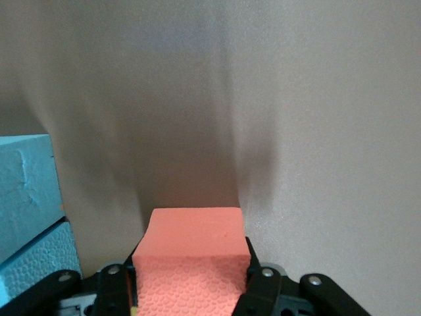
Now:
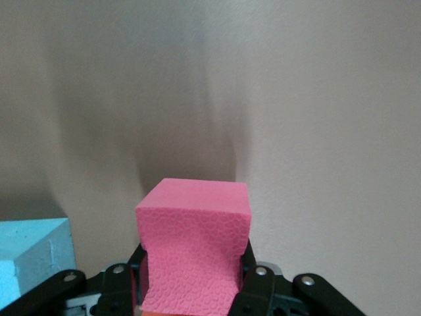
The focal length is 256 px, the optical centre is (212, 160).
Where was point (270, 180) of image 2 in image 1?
[304, 84]
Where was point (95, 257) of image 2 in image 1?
[83, 185]
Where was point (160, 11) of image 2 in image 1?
out of view
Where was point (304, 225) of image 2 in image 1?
[347, 147]
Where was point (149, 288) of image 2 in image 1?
moved
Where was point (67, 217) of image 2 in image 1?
[47, 133]
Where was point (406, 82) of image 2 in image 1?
out of view
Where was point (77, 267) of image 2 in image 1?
[62, 197]
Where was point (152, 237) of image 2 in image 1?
moved
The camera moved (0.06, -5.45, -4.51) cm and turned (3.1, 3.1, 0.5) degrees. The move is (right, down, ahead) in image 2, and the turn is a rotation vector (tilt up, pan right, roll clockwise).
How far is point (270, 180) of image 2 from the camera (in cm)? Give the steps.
In image 1: (304, 84)
Lens distortion: small
Corrected for the turn = (304, 84) rotated by (-3.1, -3.1, -0.5) degrees = (287, 99)
Disparity in y = 99 - 180 = -81 px
Pixels from centre = 99 - 160 = -61 px
Depth = (focal length * move down - pixels from centre * move ahead) / disparity = (256 * (-5.45) - (-61) * (-4.51)) / (-81) = (-1395.2 - 275.11) / (-81) = -1670.31 / (-81) = 20.6 cm
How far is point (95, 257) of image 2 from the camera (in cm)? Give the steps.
In image 1: (83, 185)
Lens distortion: small
Corrected for the turn = (83, 185) rotated by (-3.1, -3.1, -0.5) degrees = (64, 201)
Disparity in y = 201 - 257 = -56 px
Pixels from centre = 201 - 160 = 41 px
Depth = (focal length * move down - pixels from centre * move ahead) / disparity = (256 * (-5.45) - 41 * (-4.51)) / (-56) = (-1395.2 - (-184.91)) / (-56) = -1210.29 / (-56) = 21.6 cm
